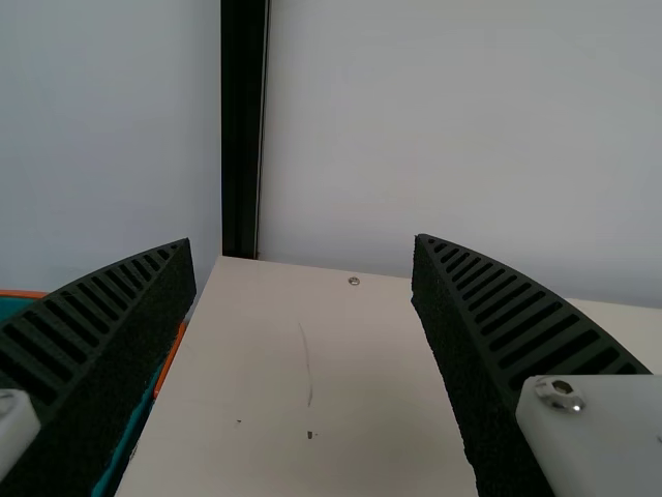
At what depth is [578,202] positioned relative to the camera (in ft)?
1.69

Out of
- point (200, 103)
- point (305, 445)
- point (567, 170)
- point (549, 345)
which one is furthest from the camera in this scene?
point (567, 170)

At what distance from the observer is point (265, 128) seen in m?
0.46

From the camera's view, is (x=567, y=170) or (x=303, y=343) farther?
(x=567, y=170)

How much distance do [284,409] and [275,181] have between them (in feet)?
0.88

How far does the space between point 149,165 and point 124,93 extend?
3.29 inches

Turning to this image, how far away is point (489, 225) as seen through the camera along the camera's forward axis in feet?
1.74

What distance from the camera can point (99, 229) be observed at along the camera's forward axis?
21.02 inches

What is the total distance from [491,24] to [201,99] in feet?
1.04

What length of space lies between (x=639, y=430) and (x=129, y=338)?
3.98 inches

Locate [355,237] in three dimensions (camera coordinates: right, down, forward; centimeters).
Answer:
(3.2, -0.6, 53.9)

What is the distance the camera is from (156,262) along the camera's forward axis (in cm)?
11.5

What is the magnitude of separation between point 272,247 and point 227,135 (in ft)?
0.57

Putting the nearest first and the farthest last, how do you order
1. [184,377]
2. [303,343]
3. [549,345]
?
1. [549,345]
2. [184,377]
3. [303,343]

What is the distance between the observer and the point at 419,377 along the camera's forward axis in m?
0.39

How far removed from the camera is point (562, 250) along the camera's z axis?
1.806 ft

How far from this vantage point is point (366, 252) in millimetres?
551

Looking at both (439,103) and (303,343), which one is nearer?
(303,343)

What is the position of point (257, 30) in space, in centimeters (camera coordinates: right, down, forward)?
(-6.9, -19.8, 37.5)

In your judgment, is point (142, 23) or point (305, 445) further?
point (142, 23)

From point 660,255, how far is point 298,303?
0.51 m

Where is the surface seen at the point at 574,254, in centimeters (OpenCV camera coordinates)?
(33.7, 1.7, 55.4)

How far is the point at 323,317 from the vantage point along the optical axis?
438 mm
